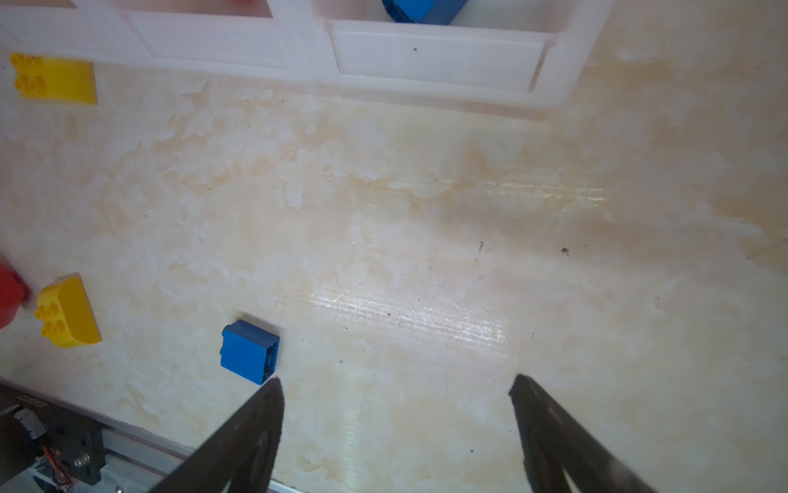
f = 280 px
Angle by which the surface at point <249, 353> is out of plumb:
87°
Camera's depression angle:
71°
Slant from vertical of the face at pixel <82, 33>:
52°
